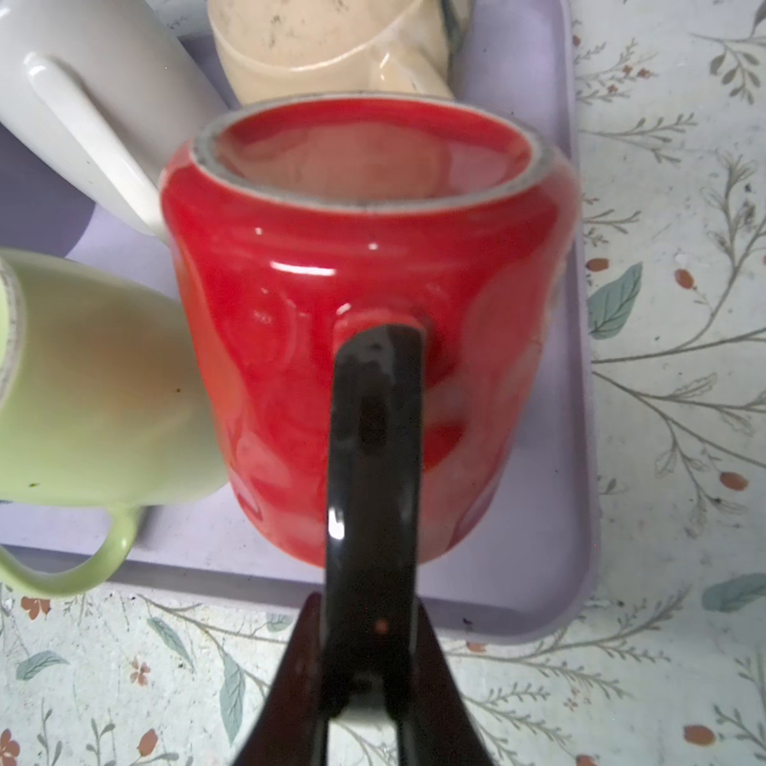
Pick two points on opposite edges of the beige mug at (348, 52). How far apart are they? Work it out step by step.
Actual size ≈ 8.2 cm
Endpoints: (218, 52), (452, 52)
Size in the image = 452 - 218 = 234 px
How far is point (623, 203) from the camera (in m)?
0.177
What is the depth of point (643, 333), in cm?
16.6
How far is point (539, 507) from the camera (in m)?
0.160
